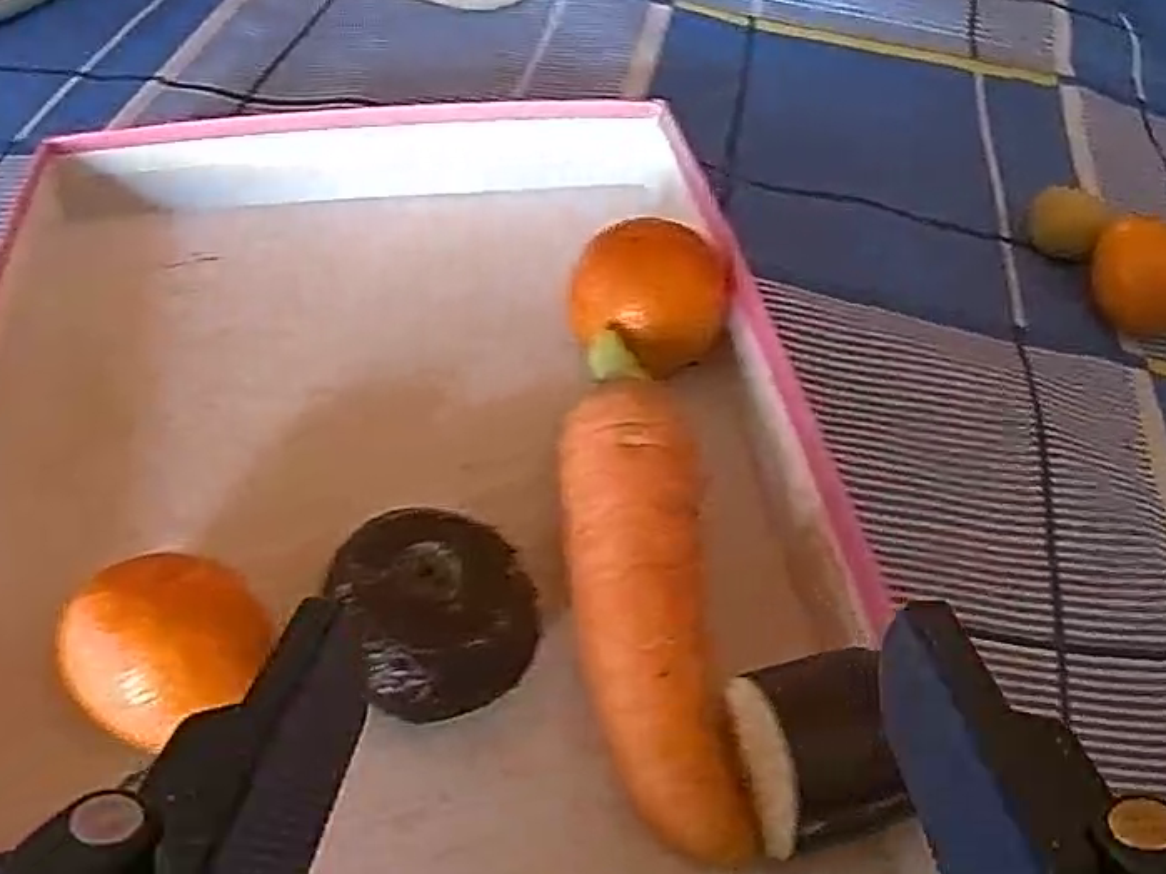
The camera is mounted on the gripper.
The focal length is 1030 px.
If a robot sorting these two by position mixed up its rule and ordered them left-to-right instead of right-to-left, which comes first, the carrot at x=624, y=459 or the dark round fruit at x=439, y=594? the dark round fruit
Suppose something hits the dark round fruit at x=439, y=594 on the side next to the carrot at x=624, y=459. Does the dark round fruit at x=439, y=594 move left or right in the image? left
